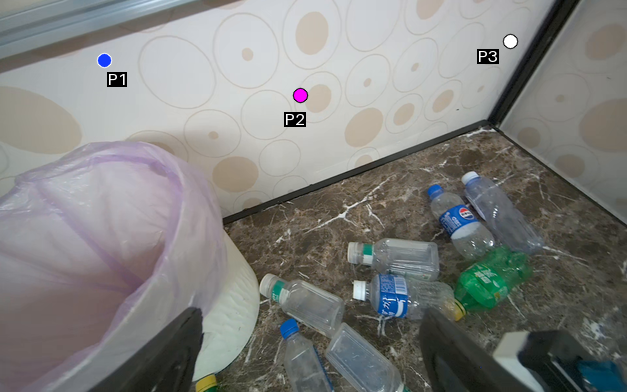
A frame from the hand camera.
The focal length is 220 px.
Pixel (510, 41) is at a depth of 20 inches.
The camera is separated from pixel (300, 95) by 17 inches.
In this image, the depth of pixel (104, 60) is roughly 12 inches.
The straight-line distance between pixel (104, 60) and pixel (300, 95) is 12 inches.
